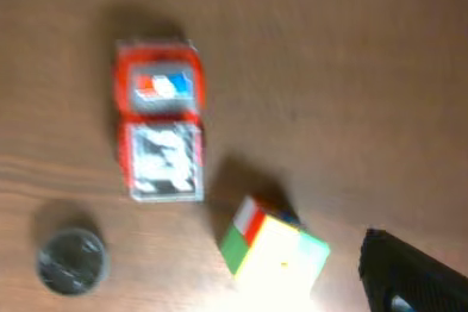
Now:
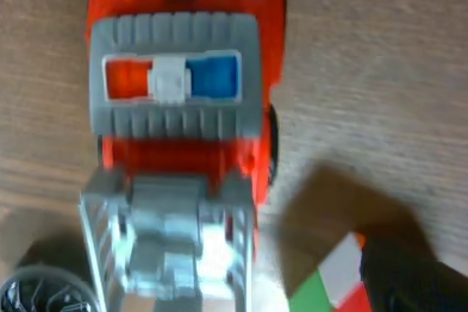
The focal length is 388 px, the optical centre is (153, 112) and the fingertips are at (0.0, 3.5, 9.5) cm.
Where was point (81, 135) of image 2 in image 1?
[98, 148]
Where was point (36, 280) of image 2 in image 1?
[70, 236]
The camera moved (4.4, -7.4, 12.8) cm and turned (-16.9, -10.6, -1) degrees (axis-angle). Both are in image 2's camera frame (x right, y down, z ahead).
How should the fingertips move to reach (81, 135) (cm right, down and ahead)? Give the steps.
Match in image 1: (98, 148)
Lens distortion: small
Corrected for the turn = (98, 148) rotated by (16.9, 10.6, 1) degrees = (171, 32)
Parallax in y = 32 - 135 = -103 px
Pixels from centre = 32 - 112 = -80 px
Depth = (focal length × move down - pixels from centre × move ahead) / parallax = (388 × (-7.4) - (-80) × 12.8) / (-103) = (-2871.2 - (-1024)) / (-103) = -1847.2 / (-103) = 17.9 cm
Right of the camera = (x - centre x) × depth / focal length = (81 - 153) × 17.9 / 388 = -3.3 cm
Down from the camera = (y - centre y) × depth / focal length = (135 - 112) × 17.9 / 388 = 1.1 cm
From the fingertips = (right, down, depth) - fingertips = (-3.3, 1.1, 17.9) - (0.0, 3.5, 9.5) = (-3.3, -2.4, 8.4) cm
Between the fingers? no
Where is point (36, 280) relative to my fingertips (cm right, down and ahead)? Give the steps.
Match in image 1: (70, 236)
Lens distortion: small
Corrected for the turn = (70, 236) rotated by (16.9, 10.6, 1) degrees = (145, 115)
Parallax in y = 115 - 280 = -165 px
Pixels from centre = 115 - 112 = 3 px
Depth = (focal length × move down - pixels from centre × move ahead) / parallax = (388 × (-7.4) - 3 × 12.8) / (-165) = (-2871.2 - 38.4) / (-165) = -2909.6 / (-165) = 17.6 cm
Right of the camera = (x - centre x) × depth / focal length = (36 - 153) × 17.6 / 388 = -5.3 cm
Down from the camera = (y - centre y) × depth / focal length = (280 - 112) × 17.6 / 388 = 7.6 cm
From the fingertips = (right, down, depth) - fingertips = (-5.3, 7.6, 17.6) - (0.0, 3.5, 9.5) = (-5.3, 4.1, 8.1) cm
Between the fingers? no
